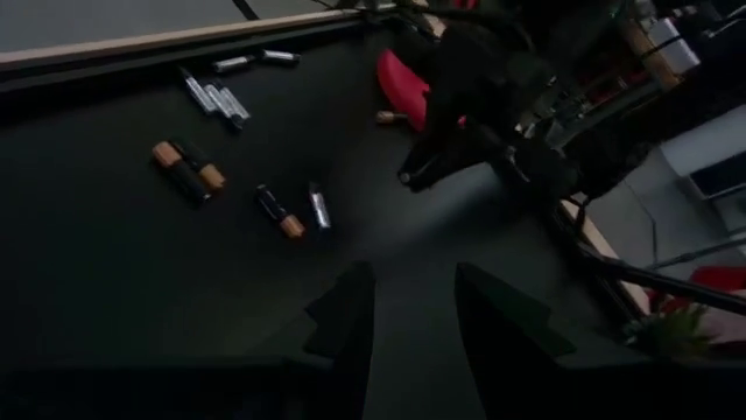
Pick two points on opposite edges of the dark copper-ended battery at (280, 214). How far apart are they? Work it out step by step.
Real size ≈ 5.1 cm
Edges: (256, 190), (301, 236)
Apparent size = √((301 - 256)² + (236 - 190)²) = 64 px
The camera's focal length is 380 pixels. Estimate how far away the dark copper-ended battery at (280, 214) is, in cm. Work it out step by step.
Distance = focal length × real size / apparent size = 380 × 5.1 / 64 = 30.3 cm
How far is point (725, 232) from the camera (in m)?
4.768
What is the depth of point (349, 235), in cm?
35.2
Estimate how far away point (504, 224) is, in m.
0.536
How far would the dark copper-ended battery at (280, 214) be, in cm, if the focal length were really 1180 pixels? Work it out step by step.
Distance = focal length × real size / apparent size = 1180 × 5.1 / 64 = 94.0 cm
